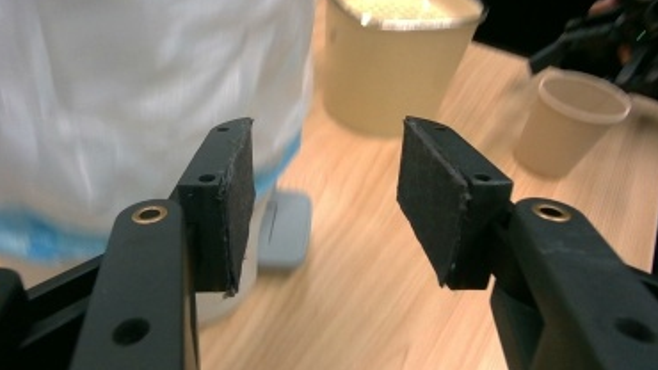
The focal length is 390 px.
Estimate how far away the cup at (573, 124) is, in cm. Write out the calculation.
True size ≈ 10.0 cm
Edges: (555, 176), (591, 76)
Size in the image = √((591 − 555)² + (176 − 76)²) = 106 px
Distance from the camera = focal length × true size / size in the image = 390 × 10.0 / 106 = 36.8 cm
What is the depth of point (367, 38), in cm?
34.4
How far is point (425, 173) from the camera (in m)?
0.097
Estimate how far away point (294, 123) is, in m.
0.190
